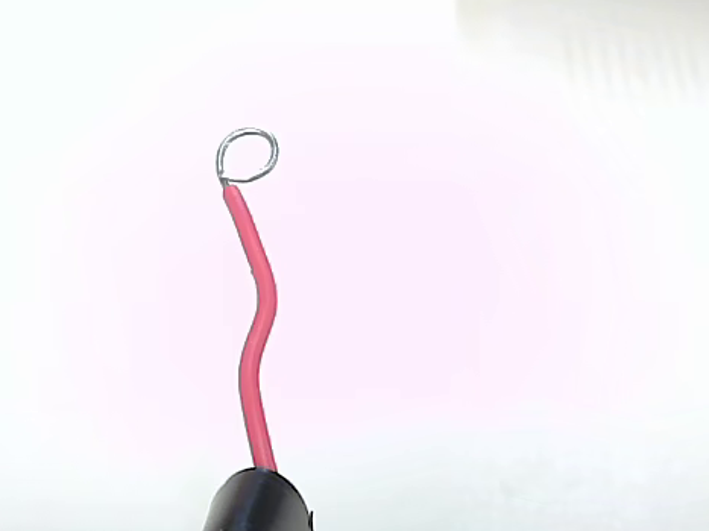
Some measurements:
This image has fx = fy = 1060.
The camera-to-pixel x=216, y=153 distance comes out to 27 cm.
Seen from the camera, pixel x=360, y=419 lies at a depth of 24 cm.
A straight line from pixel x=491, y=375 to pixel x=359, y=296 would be 4 cm long.
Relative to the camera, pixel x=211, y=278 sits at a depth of 25 cm.
